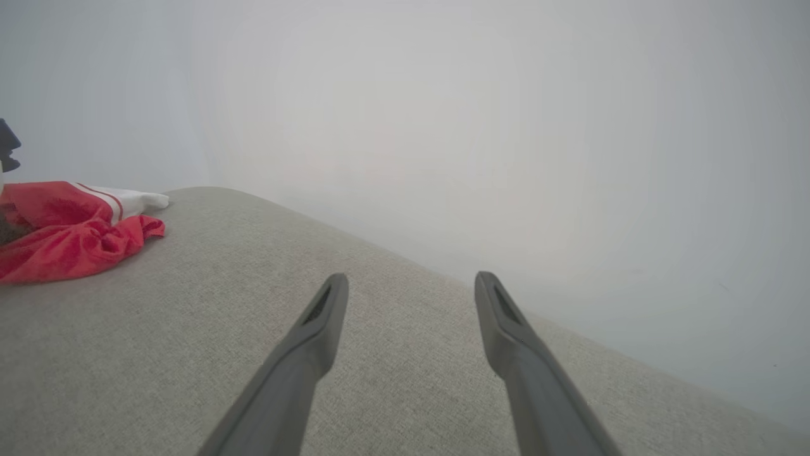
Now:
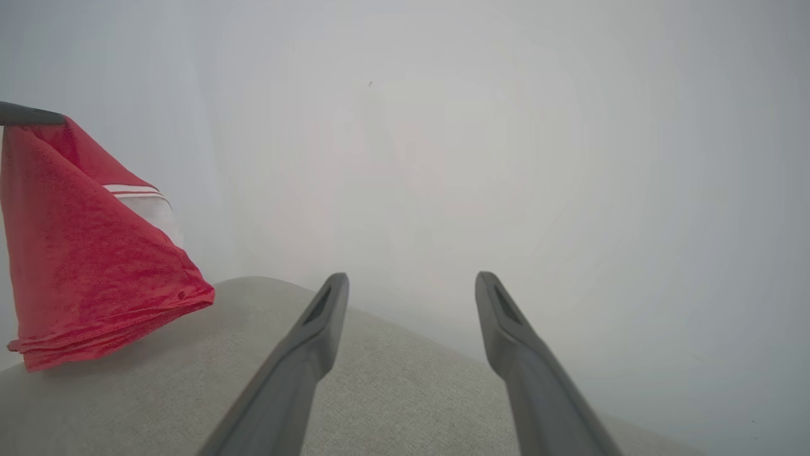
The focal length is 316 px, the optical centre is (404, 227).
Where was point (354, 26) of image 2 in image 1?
out of view
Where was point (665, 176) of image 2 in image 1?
[723, 53]
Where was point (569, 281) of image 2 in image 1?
[575, 201]
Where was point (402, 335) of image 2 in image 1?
[366, 258]
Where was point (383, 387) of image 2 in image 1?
hidden
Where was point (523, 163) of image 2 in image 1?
[531, 39]
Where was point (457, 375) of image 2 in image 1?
[425, 303]
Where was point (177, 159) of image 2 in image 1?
[130, 61]
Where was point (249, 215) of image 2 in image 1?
[215, 128]
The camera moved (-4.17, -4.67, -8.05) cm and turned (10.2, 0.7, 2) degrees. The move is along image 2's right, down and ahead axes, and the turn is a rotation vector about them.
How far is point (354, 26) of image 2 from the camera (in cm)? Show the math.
Same point in image 1: out of view, so can't triangulate
Depth ≈ 49.0 cm
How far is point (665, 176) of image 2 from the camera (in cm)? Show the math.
Same point in image 1: (723, 53)
Lens distortion: too large to triangulate
Depth ≈ 34.3 cm
